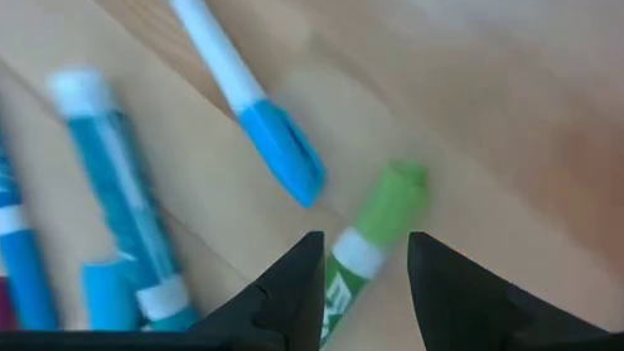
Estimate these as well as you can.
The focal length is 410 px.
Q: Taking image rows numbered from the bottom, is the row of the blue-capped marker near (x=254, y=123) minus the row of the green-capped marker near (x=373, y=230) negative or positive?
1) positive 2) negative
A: 1
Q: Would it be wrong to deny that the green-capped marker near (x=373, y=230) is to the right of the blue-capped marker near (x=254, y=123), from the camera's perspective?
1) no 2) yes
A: 2
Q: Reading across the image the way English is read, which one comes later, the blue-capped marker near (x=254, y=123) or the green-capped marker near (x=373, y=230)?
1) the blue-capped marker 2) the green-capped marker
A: 2
